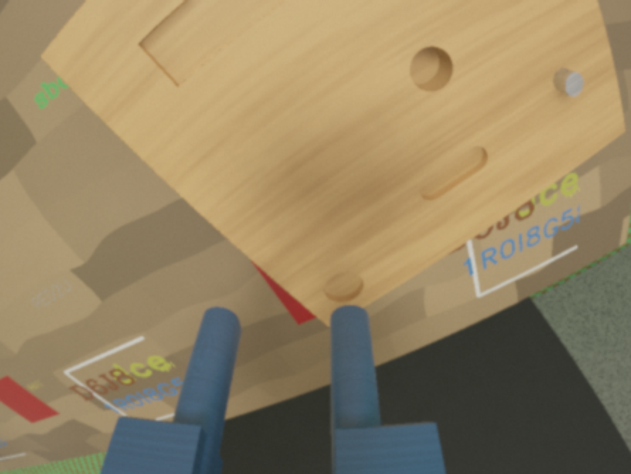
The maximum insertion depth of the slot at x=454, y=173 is 0.2 inches.
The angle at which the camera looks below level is 55°.
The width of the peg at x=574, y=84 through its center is 0.5 inches.
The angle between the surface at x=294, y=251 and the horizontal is 0°.
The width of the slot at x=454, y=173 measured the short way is 0.5 inches.
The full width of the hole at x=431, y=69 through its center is 0.8 inches.
